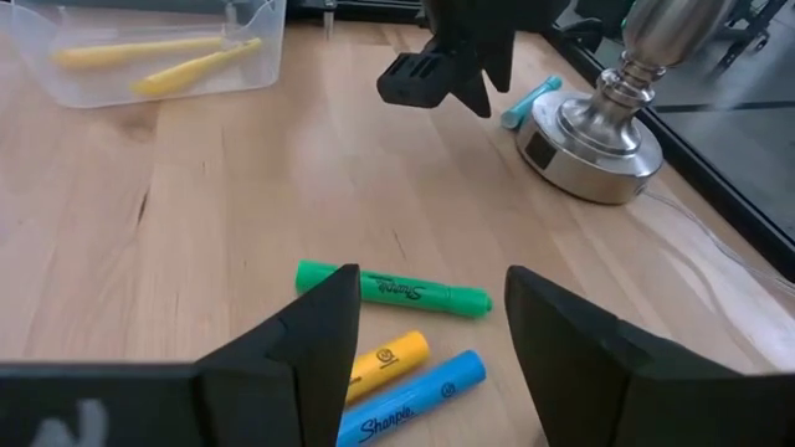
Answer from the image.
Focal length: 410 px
If a printer prints this photo starting from its top edge, which of the green marker seen at <388, 289> or the yellow marker seen at <385, 364> gets printed first?
the green marker
In a coordinate system for this image where y increases upward, would the yellow marker seen at <385, 364> get a lower y value than the green marker seen at <388, 289>?
yes
